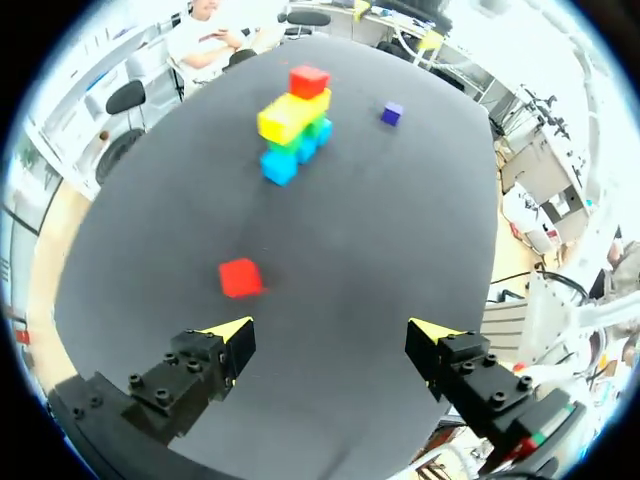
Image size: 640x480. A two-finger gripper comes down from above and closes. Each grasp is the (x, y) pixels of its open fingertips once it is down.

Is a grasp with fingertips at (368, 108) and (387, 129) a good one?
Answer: No

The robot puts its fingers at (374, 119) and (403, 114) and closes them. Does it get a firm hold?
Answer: Yes

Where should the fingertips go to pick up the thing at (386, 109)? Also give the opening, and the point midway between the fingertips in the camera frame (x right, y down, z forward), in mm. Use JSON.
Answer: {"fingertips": [[377, 111], [403, 122]], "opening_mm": 52, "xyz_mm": [112, -236, 325]}

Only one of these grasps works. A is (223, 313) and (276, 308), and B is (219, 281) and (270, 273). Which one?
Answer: B

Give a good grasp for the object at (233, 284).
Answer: [[221, 287], [269, 276]]

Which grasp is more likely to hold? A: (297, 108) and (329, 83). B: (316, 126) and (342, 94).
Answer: A

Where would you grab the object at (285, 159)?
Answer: [[283, 85], [336, 100]]

